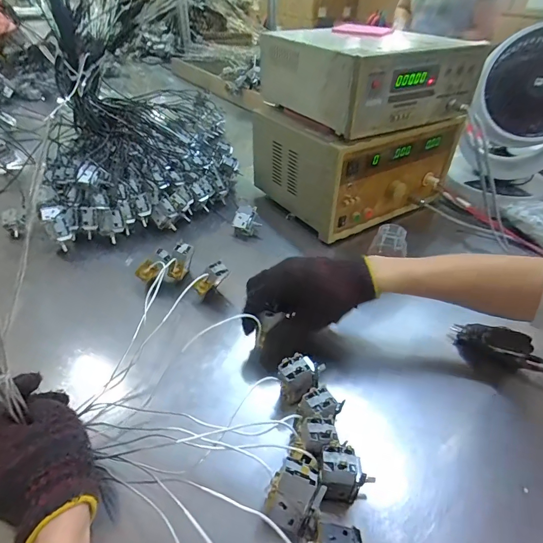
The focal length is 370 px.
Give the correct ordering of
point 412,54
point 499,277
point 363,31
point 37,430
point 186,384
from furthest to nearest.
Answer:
point 363,31, point 412,54, point 186,384, point 499,277, point 37,430

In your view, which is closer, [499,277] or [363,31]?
[499,277]

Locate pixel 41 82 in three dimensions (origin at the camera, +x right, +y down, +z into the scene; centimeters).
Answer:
(-83.5, -68.5, 132.9)

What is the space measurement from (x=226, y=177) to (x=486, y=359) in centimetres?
55.5

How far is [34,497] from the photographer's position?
28.7 cm

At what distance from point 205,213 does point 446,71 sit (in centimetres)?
48.6

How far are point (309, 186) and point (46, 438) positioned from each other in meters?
0.503

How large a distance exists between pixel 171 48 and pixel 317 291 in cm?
179.1

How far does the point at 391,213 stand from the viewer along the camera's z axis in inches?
28.20

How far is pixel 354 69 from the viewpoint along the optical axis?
1.616ft

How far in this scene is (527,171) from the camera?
754mm

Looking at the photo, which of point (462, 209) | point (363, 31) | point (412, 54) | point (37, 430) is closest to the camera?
point (37, 430)

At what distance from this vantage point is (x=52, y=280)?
585 millimetres

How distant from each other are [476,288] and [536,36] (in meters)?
0.547

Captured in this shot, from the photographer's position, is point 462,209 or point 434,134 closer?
point 434,134

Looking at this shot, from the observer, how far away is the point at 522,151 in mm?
770

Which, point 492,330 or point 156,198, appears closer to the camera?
point 492,330

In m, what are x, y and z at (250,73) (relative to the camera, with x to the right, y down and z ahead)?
(-0.070, -0.655, 1.214)

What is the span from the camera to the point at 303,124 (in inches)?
24.77

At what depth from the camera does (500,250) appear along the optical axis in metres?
0.685

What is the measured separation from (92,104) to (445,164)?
0.738 meters

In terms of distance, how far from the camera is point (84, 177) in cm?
66.4

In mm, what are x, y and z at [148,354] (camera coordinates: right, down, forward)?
(-164, 111, 487)
